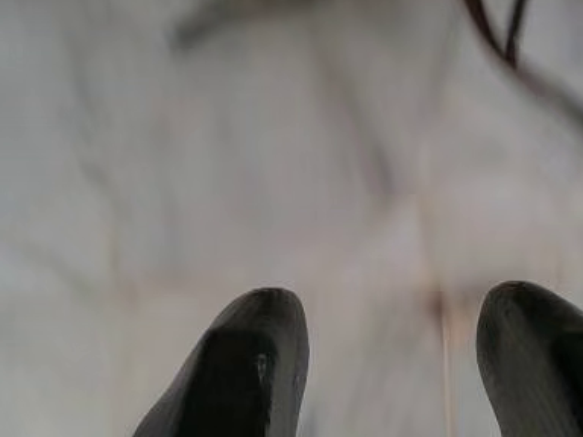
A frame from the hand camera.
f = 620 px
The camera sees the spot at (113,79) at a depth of 91 cm.
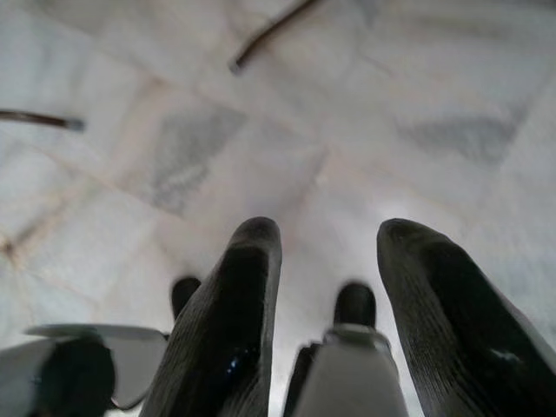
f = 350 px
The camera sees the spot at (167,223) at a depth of 71 cm.
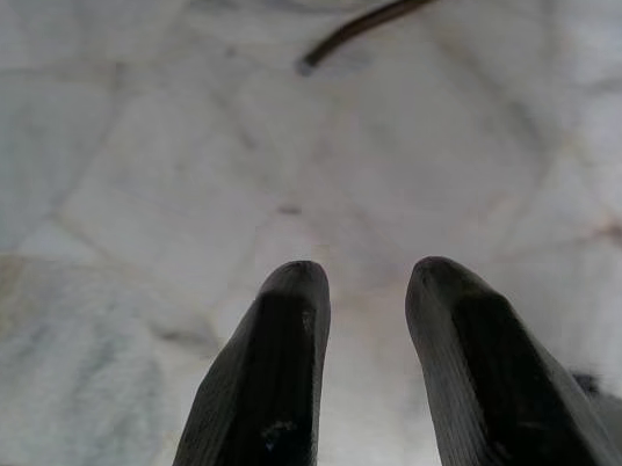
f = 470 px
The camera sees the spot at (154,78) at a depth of 84 cm.
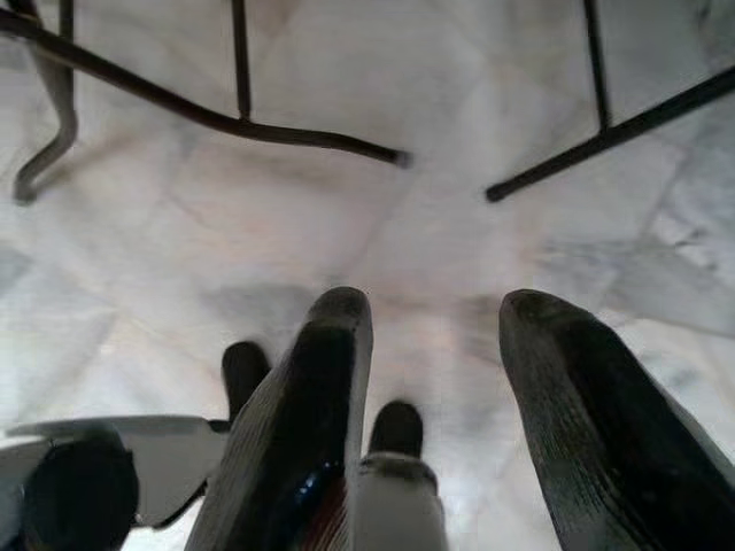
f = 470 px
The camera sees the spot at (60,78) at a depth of 49 cm.
